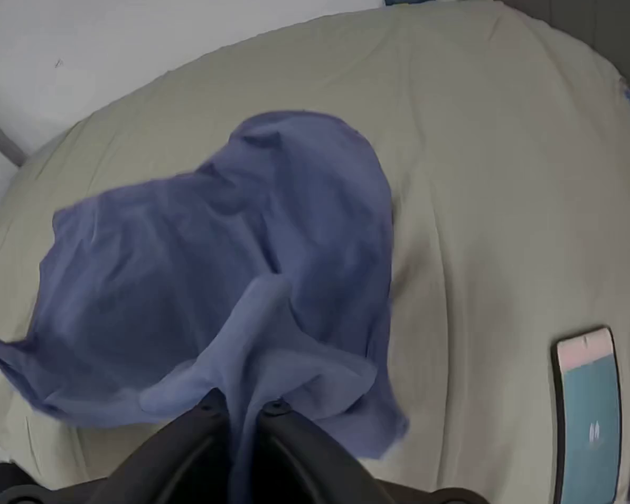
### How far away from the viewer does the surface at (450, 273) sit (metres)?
0.26 metres

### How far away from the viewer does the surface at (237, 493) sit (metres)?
0.08 metres

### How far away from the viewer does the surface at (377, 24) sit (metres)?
0.60 metres

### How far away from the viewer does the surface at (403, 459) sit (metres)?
0.19 metres

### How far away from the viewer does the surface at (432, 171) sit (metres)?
0.32 metres

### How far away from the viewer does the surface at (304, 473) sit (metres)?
0.06 metres

